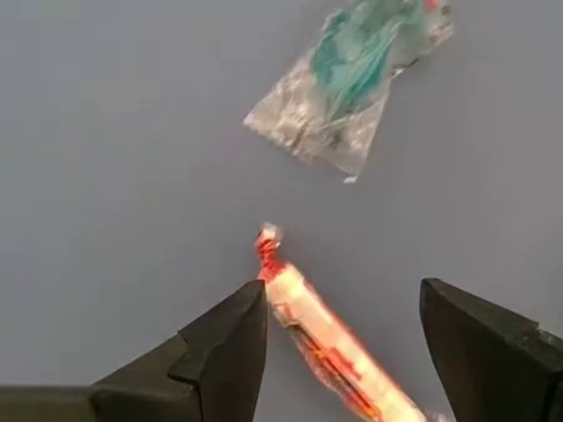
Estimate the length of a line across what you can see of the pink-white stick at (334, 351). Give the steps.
Real size ≈ 1.7 cm
Edges: (311, 372), (354, 335)
Size in the image = √((354 - 311)² + (372 - 335)²) = 57 px
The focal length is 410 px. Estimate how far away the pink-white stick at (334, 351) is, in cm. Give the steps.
Distance from the camera = focal length × real size / size in the image = 410 × 1.7 / 57 = 12.2 cm
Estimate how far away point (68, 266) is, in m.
0.115
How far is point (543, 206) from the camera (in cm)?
13.0
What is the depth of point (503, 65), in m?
0.129
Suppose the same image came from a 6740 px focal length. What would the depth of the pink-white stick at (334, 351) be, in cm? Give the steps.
Distance from the camera = focal length × real size / size in the image = 6740 × 1.7 / 57 = 201.0 cm
